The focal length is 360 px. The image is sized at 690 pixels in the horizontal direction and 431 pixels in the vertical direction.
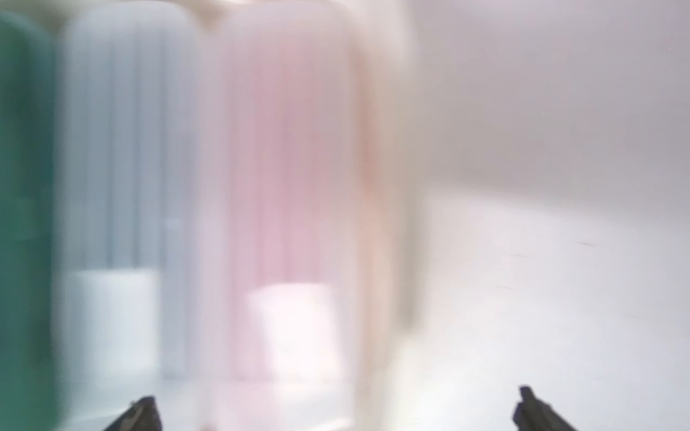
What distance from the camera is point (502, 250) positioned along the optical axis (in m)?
0.214

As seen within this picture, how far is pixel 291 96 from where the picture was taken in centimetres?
18.3

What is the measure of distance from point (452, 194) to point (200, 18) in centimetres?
16.9

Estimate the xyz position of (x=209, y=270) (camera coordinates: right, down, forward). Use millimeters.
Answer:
(-70, 27, 185)

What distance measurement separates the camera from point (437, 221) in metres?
0.215

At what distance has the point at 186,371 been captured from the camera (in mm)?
191

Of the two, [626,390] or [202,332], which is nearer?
[202,332]

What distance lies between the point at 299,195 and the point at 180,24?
4.34 inches

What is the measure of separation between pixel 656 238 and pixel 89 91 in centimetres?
33.5

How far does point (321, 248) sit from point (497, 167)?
0.113 meters

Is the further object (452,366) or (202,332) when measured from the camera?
(452,366)

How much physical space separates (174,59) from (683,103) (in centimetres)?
28.6

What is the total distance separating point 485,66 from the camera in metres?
0.214

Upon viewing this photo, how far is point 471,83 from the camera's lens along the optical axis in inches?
8.42

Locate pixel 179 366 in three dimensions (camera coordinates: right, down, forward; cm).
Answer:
(-8.9, 7.5, 19.1)

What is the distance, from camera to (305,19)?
18.3 cm

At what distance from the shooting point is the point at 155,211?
19.6 centimetres

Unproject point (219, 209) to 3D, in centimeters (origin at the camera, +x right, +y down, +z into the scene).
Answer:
(-6.6, -0.3, 18.6)

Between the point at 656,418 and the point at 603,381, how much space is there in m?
0.033

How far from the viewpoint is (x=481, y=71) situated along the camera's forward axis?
0.702ft
